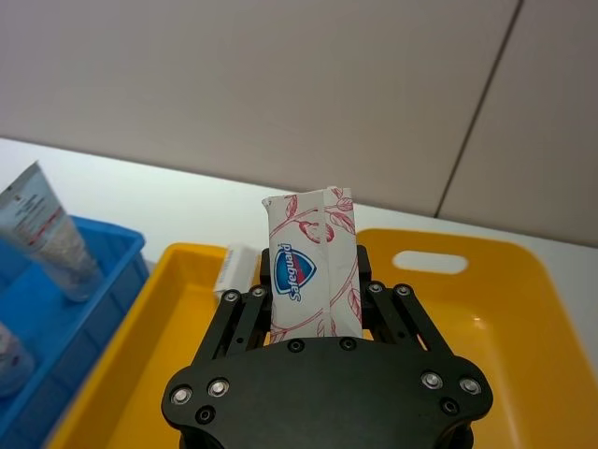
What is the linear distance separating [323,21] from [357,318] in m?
0.39

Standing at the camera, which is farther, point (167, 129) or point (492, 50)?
point (167, 129)

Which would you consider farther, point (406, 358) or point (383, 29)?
point (383, 29)

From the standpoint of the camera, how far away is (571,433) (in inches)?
12.07

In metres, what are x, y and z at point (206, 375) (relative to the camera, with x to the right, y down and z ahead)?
(-0.029, 0.046, 0.112)

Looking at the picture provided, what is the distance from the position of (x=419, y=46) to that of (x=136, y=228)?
451 millimetres

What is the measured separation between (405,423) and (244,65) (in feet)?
1.58

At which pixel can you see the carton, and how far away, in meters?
(308, 253), 0.150 meters

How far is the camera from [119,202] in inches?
22.83

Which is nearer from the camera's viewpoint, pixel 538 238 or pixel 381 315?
pixel 381 315

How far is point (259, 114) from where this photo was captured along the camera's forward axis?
1.752ft

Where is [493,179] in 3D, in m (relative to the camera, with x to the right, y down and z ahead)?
(0.277, -0.065, 0.521)

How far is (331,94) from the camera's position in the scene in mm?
488

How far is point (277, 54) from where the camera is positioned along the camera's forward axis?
467mm

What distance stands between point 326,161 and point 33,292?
16.94 inches

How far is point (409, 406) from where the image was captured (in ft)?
0.33

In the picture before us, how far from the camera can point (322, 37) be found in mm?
440

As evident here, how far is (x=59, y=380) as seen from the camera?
0.35 meters
